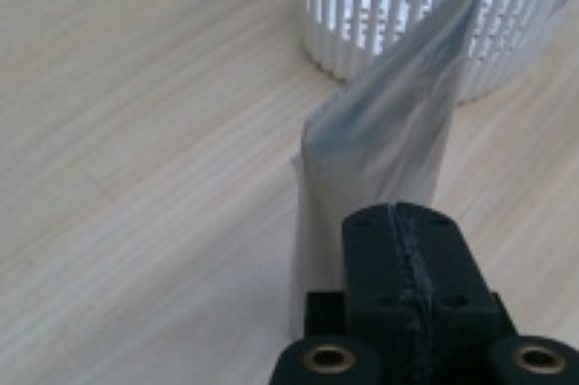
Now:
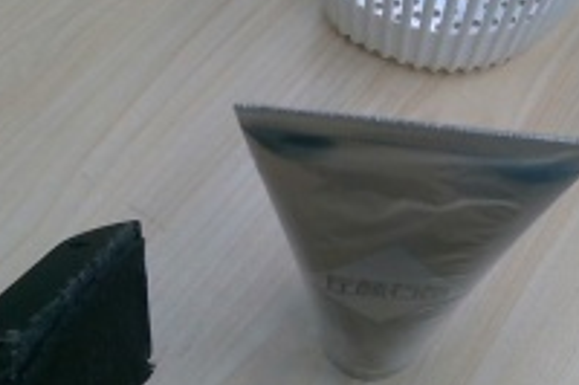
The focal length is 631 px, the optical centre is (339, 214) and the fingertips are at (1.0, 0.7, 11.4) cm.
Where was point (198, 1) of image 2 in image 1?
[189, 17]
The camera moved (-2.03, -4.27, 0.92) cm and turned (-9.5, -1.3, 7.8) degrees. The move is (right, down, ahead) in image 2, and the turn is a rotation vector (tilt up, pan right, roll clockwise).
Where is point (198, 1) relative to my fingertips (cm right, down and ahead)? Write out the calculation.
In image 1: (189, 17)
Lens distortion: small
Without the rotation = (189, 17) rotated by (9.5, 1.3, -7.8) degrees = (160, -80)
Shift in y = -80 - 1 = -81 px
Pixels from centre = -80 - 214 = -294 px
Depth = (focal length * move down - pixels from centre * move ahead) / shift = (631 * (-4.27) - (-294) * 0.92) / (-81) = (-2694.37 - (-270.48)) / (-81) = -2423.89 / (-81) = 29.9 cm
Right of the camera = (x - centre x) * depth / focal length = (198 - 339) * 29.9 / 631 = -6.7 cm
Down from the camera = (y - centre y) * depth / focal length = (1 - 214) * 29.9 / 631 = -10.1 cm
Offset = (right, down, depth) - fingertips = (-6.7, -10.1, 29.9) - (1.0, 0.7, 11.4) = (-7.7, -10.8, 18.5) cm
Between the fingers? no
